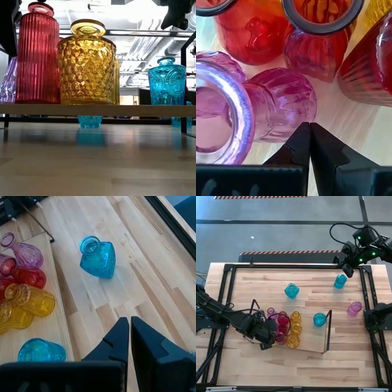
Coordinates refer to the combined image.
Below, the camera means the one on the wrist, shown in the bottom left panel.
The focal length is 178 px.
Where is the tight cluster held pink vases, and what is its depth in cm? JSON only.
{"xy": [28, 255], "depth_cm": 43.9}
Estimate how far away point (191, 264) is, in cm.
43.2
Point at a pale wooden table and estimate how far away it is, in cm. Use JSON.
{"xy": [162, 294], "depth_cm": 42.9}
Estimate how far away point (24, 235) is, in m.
0.608
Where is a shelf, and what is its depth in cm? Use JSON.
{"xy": [62, 318], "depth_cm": 42.7}
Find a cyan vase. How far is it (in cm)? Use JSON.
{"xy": [98, 257], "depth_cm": 38.3}
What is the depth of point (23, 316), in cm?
41.2
